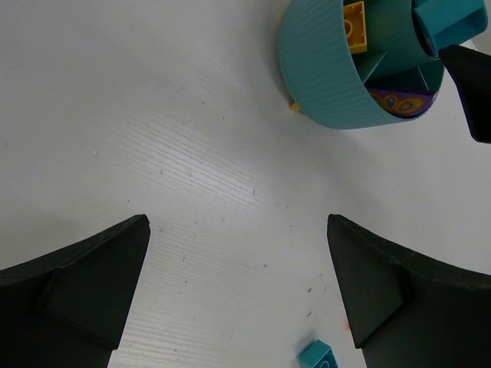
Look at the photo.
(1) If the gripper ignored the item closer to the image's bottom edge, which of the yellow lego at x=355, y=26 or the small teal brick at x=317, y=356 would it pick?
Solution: the yellow lego
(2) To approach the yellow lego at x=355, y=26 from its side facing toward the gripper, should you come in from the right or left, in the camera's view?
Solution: left
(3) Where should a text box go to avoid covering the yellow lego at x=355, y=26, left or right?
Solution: left
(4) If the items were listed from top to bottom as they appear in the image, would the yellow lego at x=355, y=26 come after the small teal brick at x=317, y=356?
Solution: no
